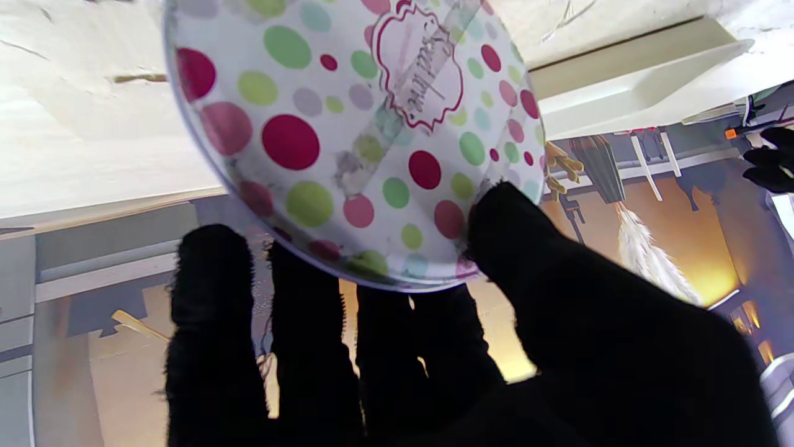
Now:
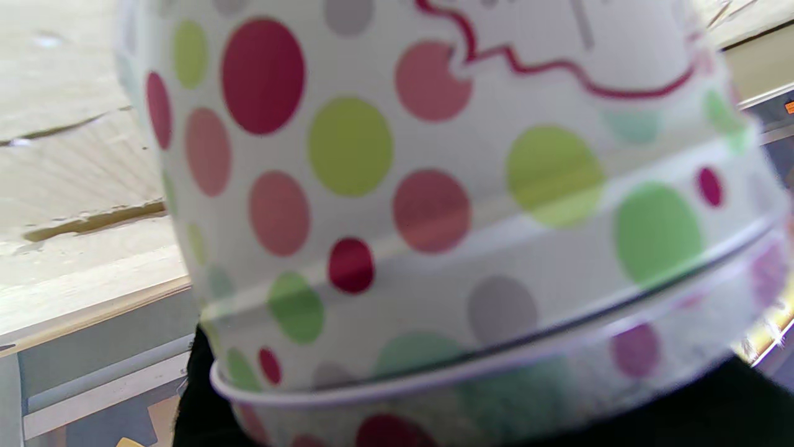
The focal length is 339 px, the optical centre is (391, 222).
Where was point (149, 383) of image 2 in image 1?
[145, 271]
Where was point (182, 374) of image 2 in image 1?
[174, 268]
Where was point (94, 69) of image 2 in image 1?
out of view
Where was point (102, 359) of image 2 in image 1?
[107, 248]
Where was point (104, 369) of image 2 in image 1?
[108, 256]
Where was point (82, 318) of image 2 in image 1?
[95, 213]
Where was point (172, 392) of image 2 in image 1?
[163, 281]
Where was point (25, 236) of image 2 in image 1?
[114, 77]
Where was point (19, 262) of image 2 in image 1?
[97, 106]
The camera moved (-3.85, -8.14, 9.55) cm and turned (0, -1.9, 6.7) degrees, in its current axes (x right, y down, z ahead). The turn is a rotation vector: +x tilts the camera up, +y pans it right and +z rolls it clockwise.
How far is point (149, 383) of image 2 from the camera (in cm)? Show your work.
Same point in image 1: (145, 271)
Lens distortion: small
Without the rotation = (145, 271) rotated by (0, 1.9, -6.7) degrees = (169, 297)
Shift in y = 297 - 383 = -86 px
Pixels from centre = 297 - 222 = 75 px
Depth = (focal length · move down - pixels from centre · move ahead) / shift = (339 · (-8.14) - 75 · 9.55) / (-86) = (-2759.46 - 716.25) / (-86) = -3475.71 / (-86) = 40.4 cm
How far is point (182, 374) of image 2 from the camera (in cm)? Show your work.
Same point in image 1: (174, 268)
Lens distortion: small
Without the rotation = (174, 268) rotated by (0, 1.9, -6.7) degrees = (196, 291)
Shift in y = 291 - 374 = -83 px
Pixels from centre = 291 - 222 = 69 px
Depth = (focal length · move down - pixels from centre · move ahead) / shift = (339 · (-8.14) - 69 · 9.55) / (-83) = (-2759.46 - 658.95) / (-83) = -3418.41 / (-83) = 41.2 cm
